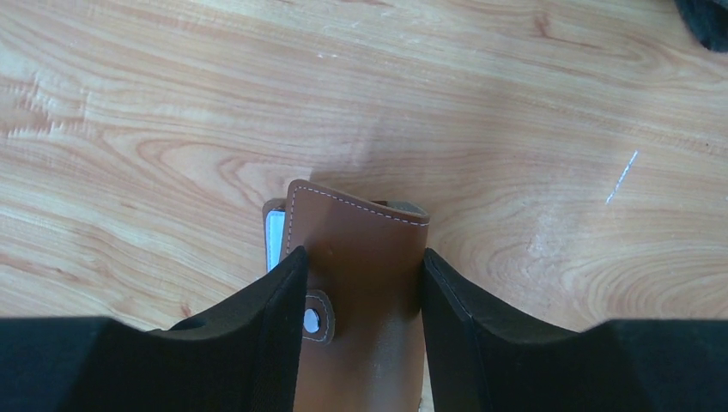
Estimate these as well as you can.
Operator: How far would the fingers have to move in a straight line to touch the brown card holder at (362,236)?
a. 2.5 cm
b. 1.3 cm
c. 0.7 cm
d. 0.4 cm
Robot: a
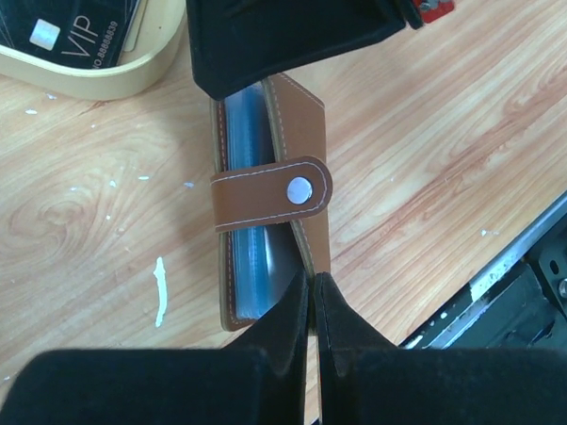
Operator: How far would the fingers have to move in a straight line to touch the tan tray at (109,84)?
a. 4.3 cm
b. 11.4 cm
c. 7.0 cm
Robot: b
